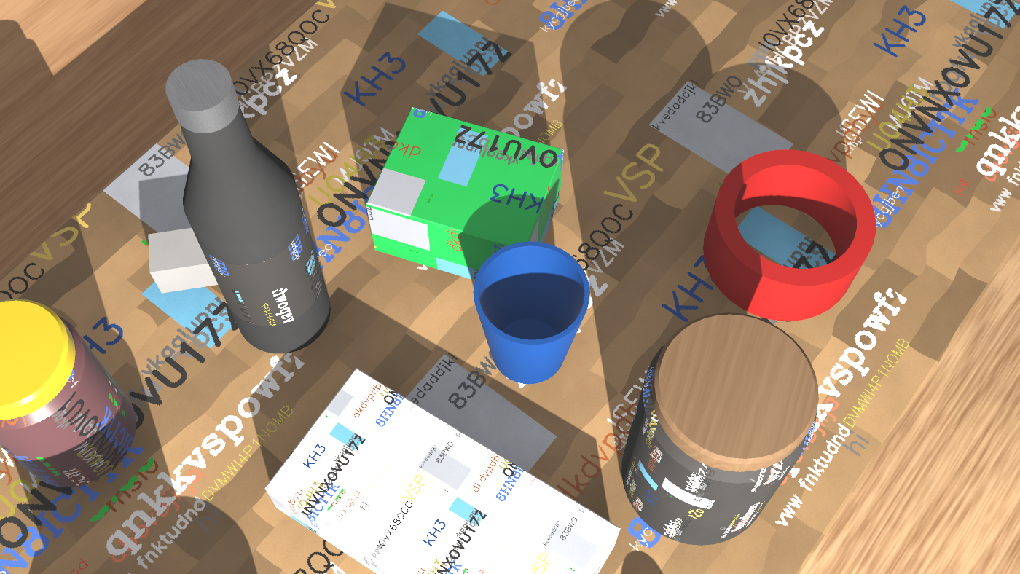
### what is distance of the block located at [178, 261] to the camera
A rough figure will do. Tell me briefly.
Estimated at 70 centimeters.

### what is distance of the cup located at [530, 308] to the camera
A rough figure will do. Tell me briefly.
Estimated at 71 centimeters.

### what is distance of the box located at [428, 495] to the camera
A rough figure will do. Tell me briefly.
Estimated at 62 centimeters.

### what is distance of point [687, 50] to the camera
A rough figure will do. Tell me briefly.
Estimated at 82 centimeters.

